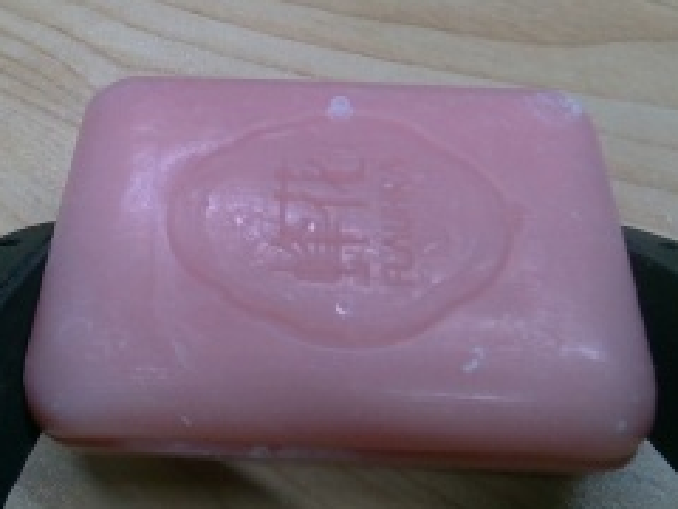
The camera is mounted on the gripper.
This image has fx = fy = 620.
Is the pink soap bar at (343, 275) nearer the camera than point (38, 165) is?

Yes.

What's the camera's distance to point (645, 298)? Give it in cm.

8.5

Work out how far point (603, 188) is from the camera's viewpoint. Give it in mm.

84

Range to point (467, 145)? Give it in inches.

3.3

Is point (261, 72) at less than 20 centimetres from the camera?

Yes.

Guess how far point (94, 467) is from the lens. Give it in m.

0.092

